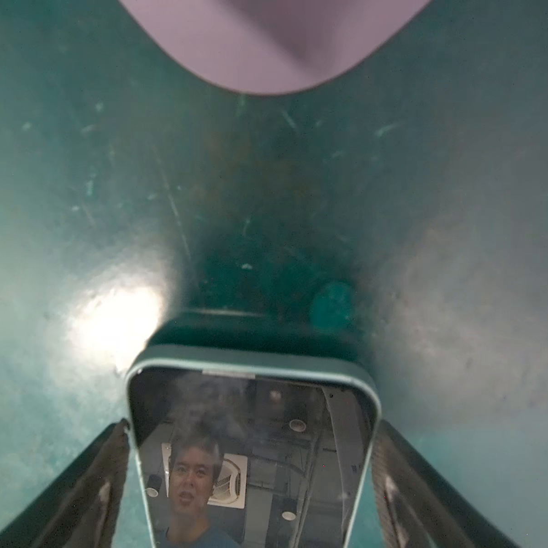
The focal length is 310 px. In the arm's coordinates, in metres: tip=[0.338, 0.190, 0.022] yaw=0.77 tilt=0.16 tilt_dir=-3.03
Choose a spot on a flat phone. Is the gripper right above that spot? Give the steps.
Flat phone: pixel (252, 474)
Where the gripper would land: (245, 439)
Offset right in the image ≈ 0.002 m
Offset up in the image ≈ -0.012 m
Image right, in the arm's axes = (cos(yaw), sin(yaw)) = (cos(0.77), sin(0.77)) = (0.718, 0.696)
Image up, in the arm's axes = (-sin(yaw), cos(yaw)) = (-0.696, 0.718)
Move = offset right × image right + offset up × image up = 0.002 × (0.718, 0.696) + (-0.012) × (-0.696, 0.718) = (0.010, -0.007) m
Target = tip + move = (0.338, 0.190) + (0.010, -0.007) = (0.348, 0.183) m
Length of the move = √(0.010² + (-0.007)²) = 0.012 m
Lined up (within 0.02 m)? 0.012 < 0.02, so yes
